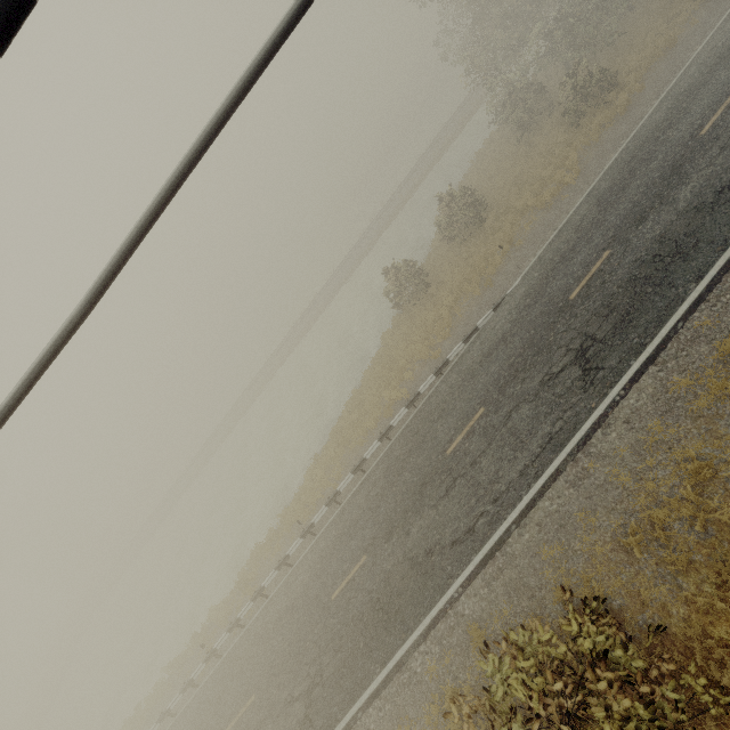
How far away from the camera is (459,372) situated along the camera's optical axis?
16.4 metres

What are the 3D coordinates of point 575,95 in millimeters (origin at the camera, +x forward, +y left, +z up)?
(19938, -11495, 14735)

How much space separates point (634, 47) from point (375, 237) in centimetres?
2626

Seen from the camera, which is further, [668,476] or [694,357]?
[694,357]

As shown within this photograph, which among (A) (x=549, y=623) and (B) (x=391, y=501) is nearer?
(A) (x=549, y=623)

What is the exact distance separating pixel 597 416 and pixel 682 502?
2875mm

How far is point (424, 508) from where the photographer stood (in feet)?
43.9

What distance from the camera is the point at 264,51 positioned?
2008 millimetres

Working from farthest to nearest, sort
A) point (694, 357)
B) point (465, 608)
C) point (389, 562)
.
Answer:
point (389, 562), point (465, 608), point (694, 357)

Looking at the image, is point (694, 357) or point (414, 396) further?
point (414, 396)

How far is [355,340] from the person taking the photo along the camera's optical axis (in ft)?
100

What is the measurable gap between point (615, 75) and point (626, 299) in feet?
52.7

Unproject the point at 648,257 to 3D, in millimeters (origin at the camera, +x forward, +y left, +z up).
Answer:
(12031, -9343, 3553)

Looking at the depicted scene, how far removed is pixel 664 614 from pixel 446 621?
5.50 m

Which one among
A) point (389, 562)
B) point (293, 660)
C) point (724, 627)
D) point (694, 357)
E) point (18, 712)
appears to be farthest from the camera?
point (18, 712)

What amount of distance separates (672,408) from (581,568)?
4.63 m

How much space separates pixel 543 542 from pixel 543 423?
3.52 meters

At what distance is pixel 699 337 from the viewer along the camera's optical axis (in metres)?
9.73
